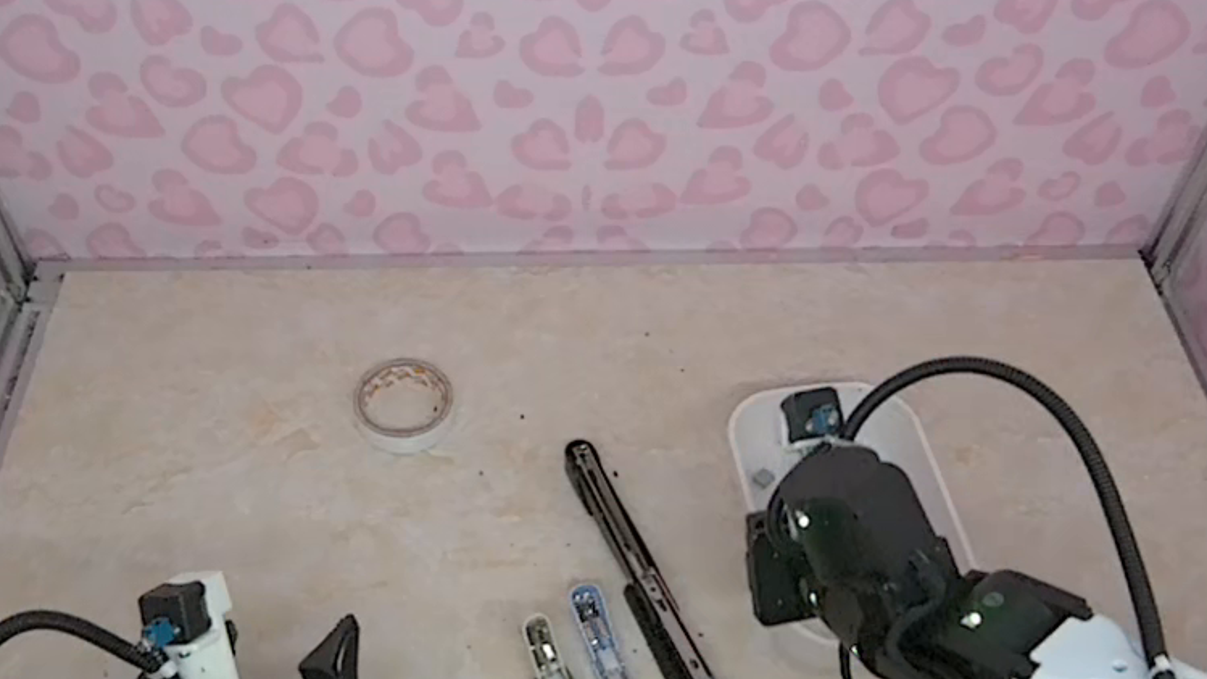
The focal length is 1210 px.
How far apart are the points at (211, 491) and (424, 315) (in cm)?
26.9
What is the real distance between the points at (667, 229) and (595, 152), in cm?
12.6
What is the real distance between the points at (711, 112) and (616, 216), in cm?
15.3
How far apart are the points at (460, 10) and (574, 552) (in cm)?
48.0
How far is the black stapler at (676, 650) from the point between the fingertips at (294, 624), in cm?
30.0
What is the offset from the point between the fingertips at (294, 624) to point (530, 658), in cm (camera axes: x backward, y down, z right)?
-9.2, 4.6, 16.2
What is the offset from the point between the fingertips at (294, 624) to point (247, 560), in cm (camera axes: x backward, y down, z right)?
-20.5, -1.1, -8.0
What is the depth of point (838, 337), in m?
1.188
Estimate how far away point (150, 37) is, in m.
1.071
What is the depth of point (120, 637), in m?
0.670
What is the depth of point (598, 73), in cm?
110.3
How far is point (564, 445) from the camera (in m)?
1.065
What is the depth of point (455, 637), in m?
0.971
